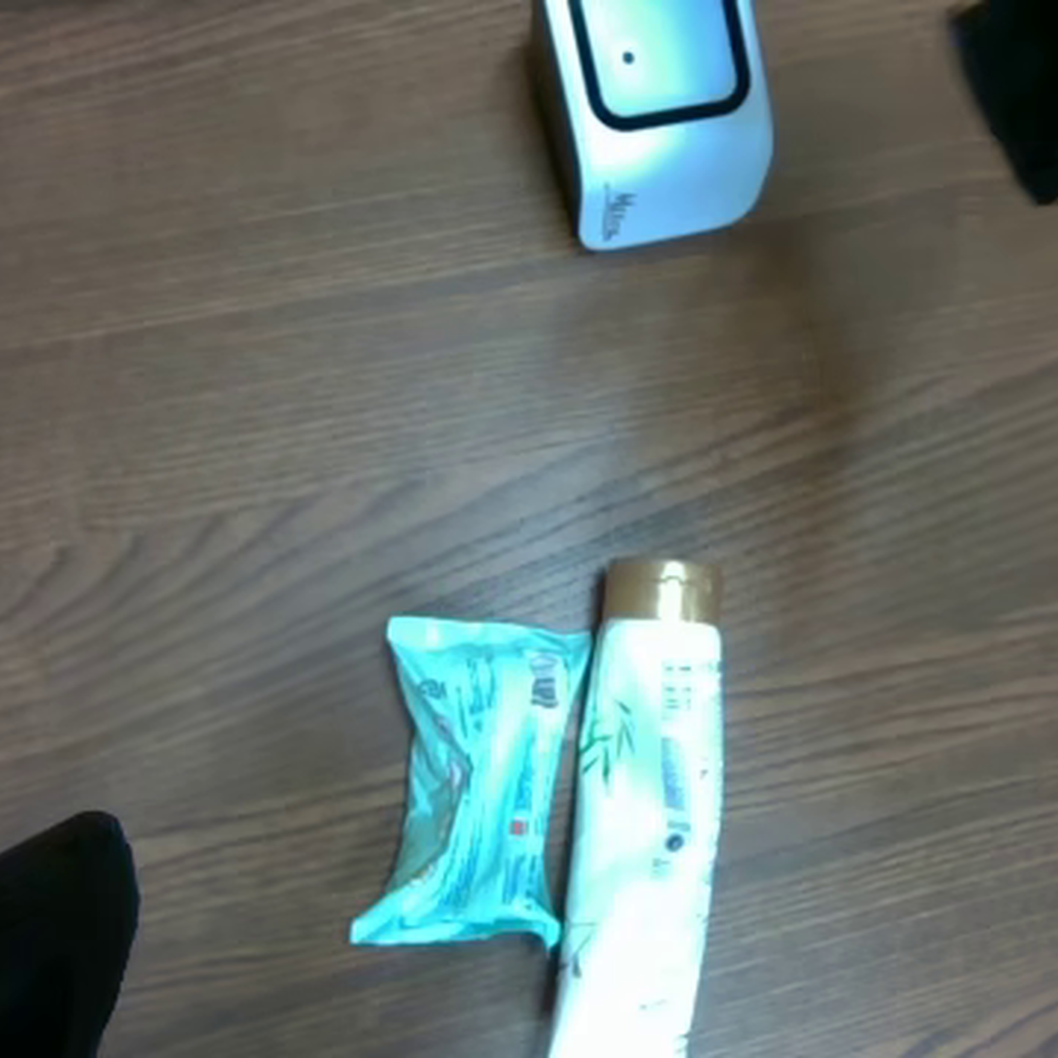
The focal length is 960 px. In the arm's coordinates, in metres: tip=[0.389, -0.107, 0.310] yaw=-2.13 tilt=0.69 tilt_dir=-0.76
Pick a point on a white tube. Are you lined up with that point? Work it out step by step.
White tube: pixel (650, 777)
Spot straight below the gripper: (494, 778)
Gap right in the image: about 0.060 m
Gap up in the image: about 0.001 m
Image right, in the arm's axes = (cos(yaw), sin(yaw)) = (cos(-2.13), sin(-2.13)) = (-0.531, -0.848)
Image up, in the arm's axes = (-sin(yaw), cos(yaw)) = (0.848, -0.531)
Move = gap right * image right + gap up * image up = 0.060 * (-0.531, -0.848) + 0.001 * (0.848, -0.531) = (-0.031, -0.051) m
Goal = tip + move = (0.389, -0.107) + (-0.031, -0.051) = (0.358, -0.158) m
Distance to move = sqrt((-0.031)^2 + (-0.051)^2) = 0.060 m
Lined up (within 0.02 m)? 0.060 >= 0.02, so no
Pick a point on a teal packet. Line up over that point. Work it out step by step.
Teal packet: pixel (492, 680)
Spot straight below the gripper: (494, 778)
Gap right in the image: about -0.001 m
Gap up in the image: about 0.038 m
Image right, in the arm's axes = (cos(yaw), sin(yaw)) = (cos(-2.13), sin(-2.13)) = (-0.531, -0.848)
Image up, in the arm's axes = (-sin(yaw), cos(yaw)) = (0.848, -0.531)
Move = gap right * image right + gap up * image up = -0.001 * (-0.531, -0.848) + 0.038 * (0.848, -0.531) = (0.033, -0.019) m
Goal = tip + move = (0.389, -0.107) + (0.033, -0.019) = (0.422, -0.126) m
Distance to move = sqrt(0.033^2 + (-0.019)^2) = 0.038 m
Lined up before moving (within 0.02 m)? 0.038 >= 0.02, so no
